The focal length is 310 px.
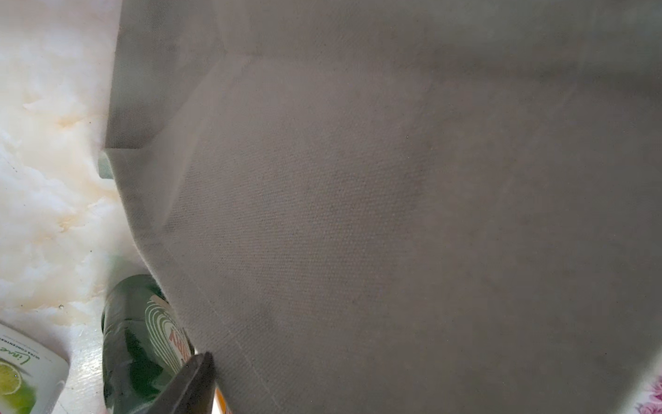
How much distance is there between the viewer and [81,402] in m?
0.245

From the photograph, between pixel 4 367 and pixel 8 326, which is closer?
pixel 4 367

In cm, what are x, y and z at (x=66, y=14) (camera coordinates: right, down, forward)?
(-19.5, -13.3, 20.5)

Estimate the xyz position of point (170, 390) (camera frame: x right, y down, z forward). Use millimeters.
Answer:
(-38, 41, 72)

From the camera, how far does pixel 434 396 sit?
3.03 inches

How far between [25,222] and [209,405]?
0.233 metres

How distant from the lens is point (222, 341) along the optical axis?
102mm

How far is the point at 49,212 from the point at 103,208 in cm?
3.6

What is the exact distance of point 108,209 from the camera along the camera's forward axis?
23.7 cm

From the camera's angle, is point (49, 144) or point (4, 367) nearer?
point (4, 367)

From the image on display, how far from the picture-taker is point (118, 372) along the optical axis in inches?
5.99

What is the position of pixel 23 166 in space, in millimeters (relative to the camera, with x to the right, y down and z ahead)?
(-225, -27, 203)

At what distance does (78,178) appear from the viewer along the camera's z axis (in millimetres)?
223

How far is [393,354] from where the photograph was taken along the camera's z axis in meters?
0.087

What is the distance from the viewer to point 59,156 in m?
0.214

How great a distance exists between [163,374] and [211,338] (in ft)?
0.273

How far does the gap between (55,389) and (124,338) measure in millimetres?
105

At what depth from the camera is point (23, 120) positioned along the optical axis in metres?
0.199

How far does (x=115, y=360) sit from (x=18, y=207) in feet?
0.476

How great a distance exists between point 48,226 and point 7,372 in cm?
9.3

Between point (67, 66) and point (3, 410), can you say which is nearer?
point (3, 410)
